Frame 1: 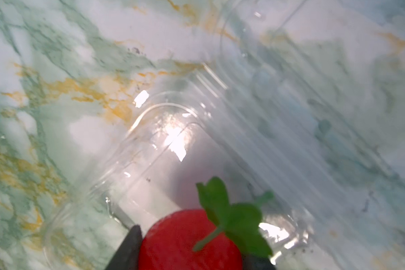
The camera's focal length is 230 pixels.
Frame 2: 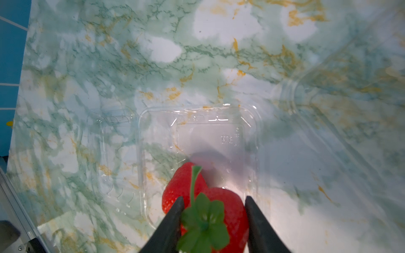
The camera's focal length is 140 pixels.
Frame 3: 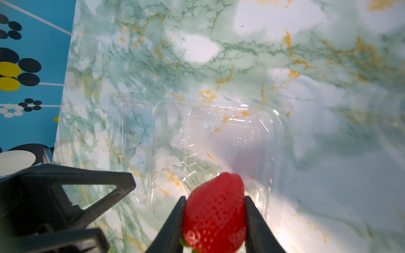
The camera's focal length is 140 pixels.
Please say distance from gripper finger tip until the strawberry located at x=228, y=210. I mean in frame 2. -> roughly 0.022 metres
